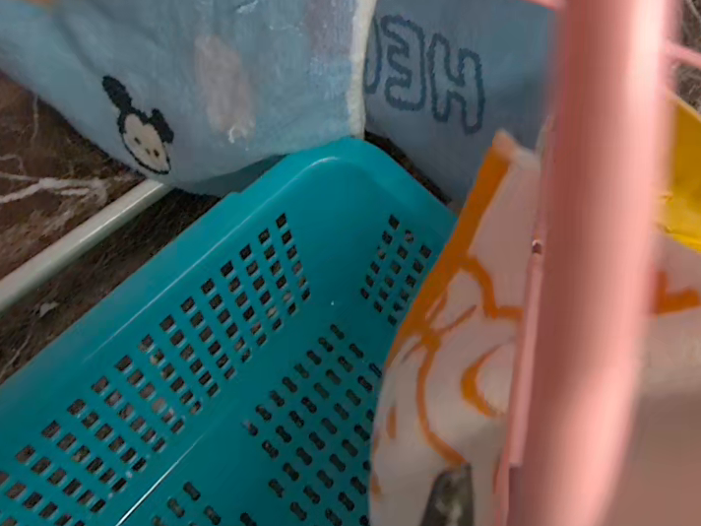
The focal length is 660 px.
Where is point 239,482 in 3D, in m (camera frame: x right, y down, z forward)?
(-0.049, 0.096, 0.368)

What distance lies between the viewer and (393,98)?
1.167 ft

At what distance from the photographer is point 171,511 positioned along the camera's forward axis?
36.9cm

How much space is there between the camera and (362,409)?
380 mm

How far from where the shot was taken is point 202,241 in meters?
0.30

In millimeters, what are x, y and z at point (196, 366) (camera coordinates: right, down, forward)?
(-68, 42, 348)

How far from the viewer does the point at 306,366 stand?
388 mm

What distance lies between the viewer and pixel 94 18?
31.9 centimetres

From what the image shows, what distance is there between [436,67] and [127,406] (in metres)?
0.20

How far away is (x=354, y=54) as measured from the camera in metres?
0.24

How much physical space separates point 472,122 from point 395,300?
3.90 inches

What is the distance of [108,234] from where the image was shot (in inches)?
15.78

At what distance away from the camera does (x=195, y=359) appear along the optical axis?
0.34 m

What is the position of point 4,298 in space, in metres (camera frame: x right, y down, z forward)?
(-0.168, 0.011, 0.381)

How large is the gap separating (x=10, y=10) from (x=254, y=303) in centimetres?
17.5
